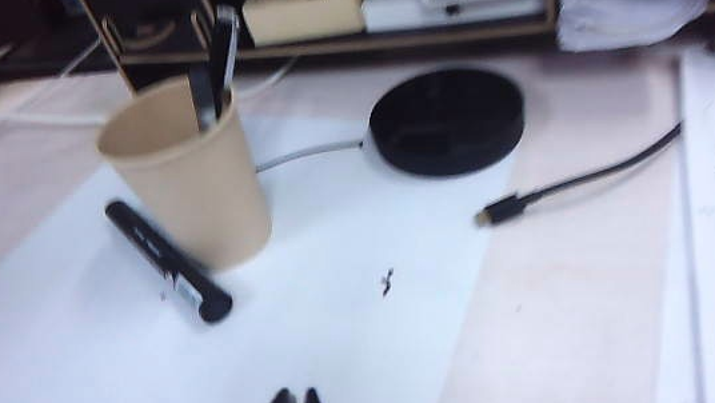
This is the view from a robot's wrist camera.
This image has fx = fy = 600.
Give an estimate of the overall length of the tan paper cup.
At its longest, the tan paper cup measures roughly 4.3 in.

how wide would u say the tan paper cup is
The tan paper cup has a width of 2.5 in.

